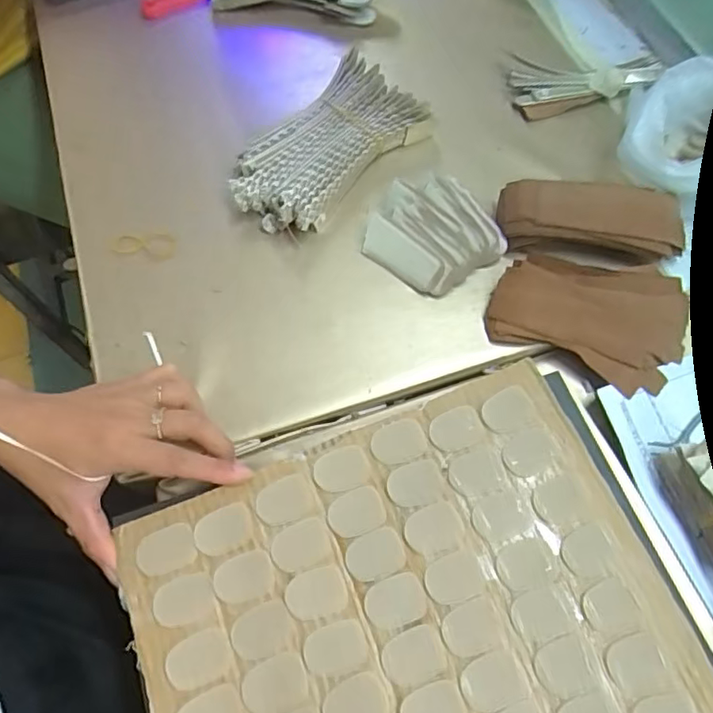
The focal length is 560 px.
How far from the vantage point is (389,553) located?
33.0cm

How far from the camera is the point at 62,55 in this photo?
1.801ft

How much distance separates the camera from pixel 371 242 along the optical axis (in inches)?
17.00

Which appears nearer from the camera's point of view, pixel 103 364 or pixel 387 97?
pixel 103 364

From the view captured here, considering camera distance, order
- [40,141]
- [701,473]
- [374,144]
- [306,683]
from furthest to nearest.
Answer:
[40,141] → [374,144] → [701,473] → [306,683]

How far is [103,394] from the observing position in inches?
14.30

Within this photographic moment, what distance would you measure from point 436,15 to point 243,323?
370mm

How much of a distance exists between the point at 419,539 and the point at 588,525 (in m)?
0.101

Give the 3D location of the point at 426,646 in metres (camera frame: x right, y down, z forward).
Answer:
(0.039, 0.161, 0.309)

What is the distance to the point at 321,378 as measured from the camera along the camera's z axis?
0.401m

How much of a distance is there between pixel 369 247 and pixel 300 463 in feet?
0.584

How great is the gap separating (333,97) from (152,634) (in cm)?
41.6

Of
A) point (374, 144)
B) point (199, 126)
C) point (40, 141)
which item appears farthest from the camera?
point (40, 141)

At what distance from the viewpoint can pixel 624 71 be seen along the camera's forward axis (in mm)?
492

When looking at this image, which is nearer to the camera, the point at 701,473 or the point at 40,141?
the point at 701,473

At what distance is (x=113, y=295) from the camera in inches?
16.50

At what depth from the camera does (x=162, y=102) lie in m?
0.539

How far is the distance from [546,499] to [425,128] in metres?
0.314

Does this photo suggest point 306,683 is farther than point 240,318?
No

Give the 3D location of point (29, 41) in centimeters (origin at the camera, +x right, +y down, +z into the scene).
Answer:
(-37.8, -36.4, 64.7)

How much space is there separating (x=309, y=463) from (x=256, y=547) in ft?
0.192

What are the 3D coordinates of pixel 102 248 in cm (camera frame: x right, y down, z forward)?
(-19.8, -8.4, 43.7)

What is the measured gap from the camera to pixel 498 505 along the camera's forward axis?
1.120 ft
